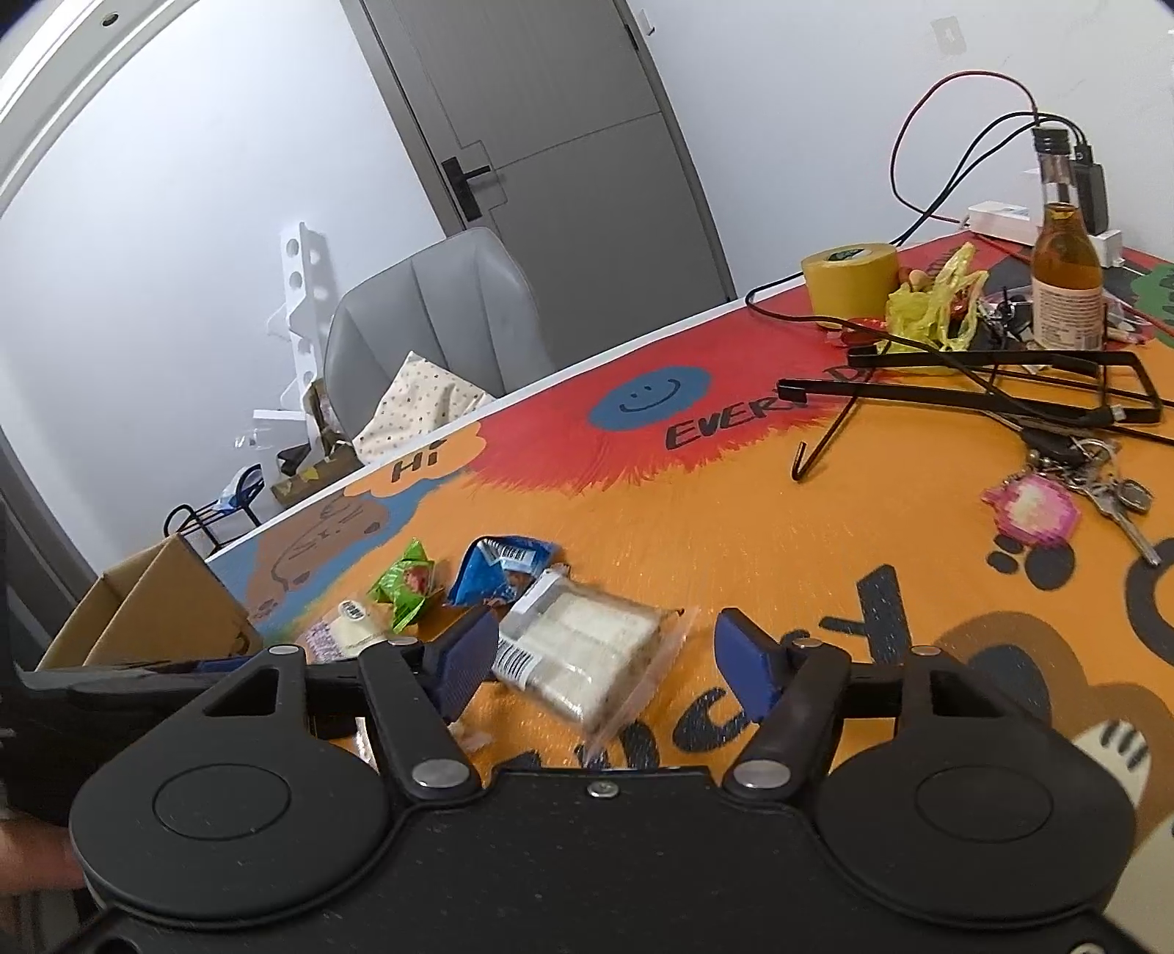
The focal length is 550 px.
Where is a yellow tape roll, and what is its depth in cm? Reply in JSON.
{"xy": [850, 279], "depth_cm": 35.4}
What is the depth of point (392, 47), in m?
1.30
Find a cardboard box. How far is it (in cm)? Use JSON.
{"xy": [161, 604], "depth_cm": 23.9}
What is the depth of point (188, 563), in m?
0.27
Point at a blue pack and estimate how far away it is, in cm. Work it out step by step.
Position in the image: (499, 568)
Endpoints: (457, 572), (545, 569)
Apparent size = √((545 − 457)² + (572 − 569)²) = 88 px
True size ≈ 4.4 cm
Depth = focal length × true size / apparent size = 550 × 4.4 / 88 = 27.5 cm
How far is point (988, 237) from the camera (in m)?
0.45
